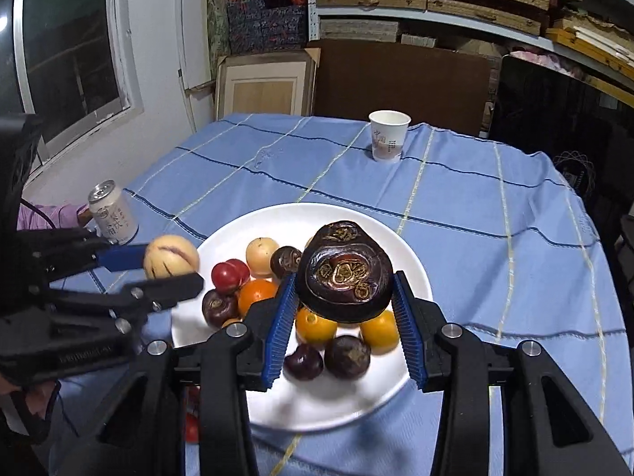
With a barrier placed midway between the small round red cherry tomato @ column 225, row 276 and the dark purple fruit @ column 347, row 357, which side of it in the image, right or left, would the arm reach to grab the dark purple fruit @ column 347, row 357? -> right
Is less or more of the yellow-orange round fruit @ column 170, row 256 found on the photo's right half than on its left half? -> less
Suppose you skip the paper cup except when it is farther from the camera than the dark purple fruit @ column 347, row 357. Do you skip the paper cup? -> no
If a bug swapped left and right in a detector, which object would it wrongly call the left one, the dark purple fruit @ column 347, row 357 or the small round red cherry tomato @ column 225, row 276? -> the dark purple fruit
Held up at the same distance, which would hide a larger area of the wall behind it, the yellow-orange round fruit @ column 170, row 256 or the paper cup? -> the paper cup
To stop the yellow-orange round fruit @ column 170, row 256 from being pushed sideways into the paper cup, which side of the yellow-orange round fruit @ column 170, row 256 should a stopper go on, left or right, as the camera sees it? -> right
